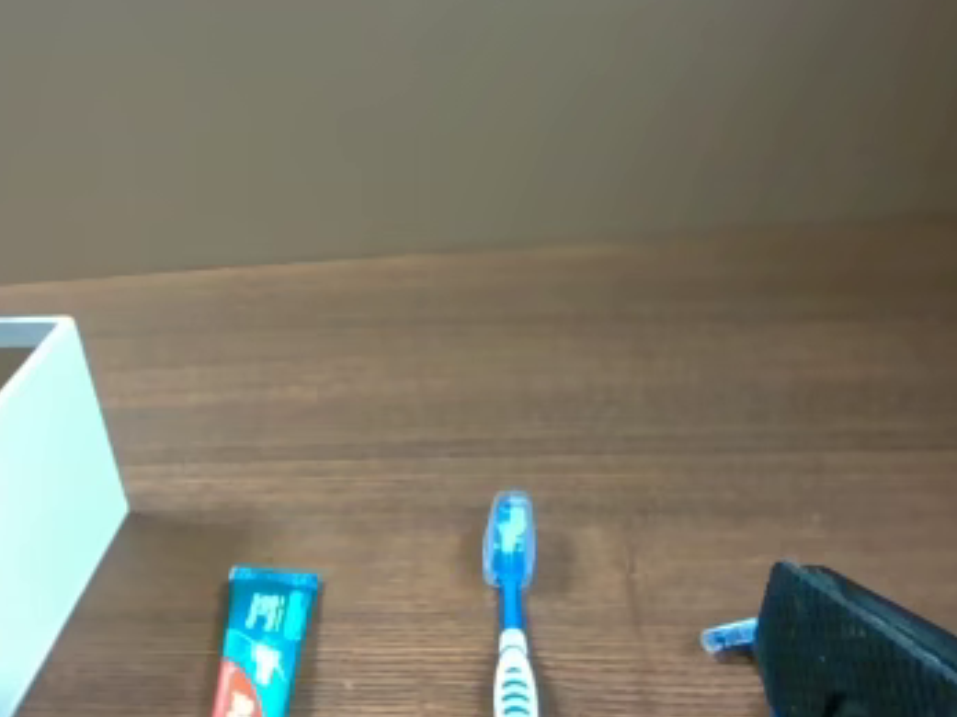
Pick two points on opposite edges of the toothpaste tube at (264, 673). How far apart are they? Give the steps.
True size ≈ 2.4 cm
Endpoints: (222, 667), (293, 678)
Apparent size = sqrt((293 - 222)^2 + (678 - 667)^2) = 72 px
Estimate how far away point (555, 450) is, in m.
0.41
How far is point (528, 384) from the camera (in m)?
0.46
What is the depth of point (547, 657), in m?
0.31
